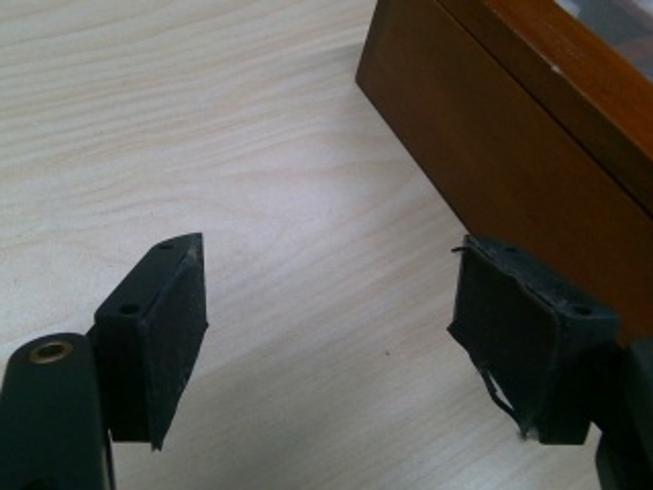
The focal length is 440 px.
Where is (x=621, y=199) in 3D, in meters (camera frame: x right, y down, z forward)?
(0.070, -0.011, 0.109)

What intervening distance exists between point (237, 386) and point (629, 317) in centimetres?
10.4

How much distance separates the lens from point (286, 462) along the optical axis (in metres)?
0.112

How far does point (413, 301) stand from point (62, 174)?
0.401ft

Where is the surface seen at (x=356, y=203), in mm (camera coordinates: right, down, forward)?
(10, -15, 158)

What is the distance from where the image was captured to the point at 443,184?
0.532ft

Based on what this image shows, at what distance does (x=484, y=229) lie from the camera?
6.01 inches

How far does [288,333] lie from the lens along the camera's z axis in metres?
0.129

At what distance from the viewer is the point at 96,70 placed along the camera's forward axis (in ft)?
0.547

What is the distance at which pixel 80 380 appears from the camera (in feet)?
0.190

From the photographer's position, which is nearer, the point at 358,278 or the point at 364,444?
the point at 364,444

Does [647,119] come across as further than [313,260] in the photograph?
No

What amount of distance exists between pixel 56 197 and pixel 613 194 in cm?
15.8

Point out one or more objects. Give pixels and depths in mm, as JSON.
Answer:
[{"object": "box wall", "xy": [525, 174], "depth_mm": 131}]

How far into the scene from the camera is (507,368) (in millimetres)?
83

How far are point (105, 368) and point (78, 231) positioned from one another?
0.081 metres

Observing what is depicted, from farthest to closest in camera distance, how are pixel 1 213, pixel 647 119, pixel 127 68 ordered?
pixel 127 68 > pixel 1 213 > pixel 647 119

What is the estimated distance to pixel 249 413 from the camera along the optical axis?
0.116m
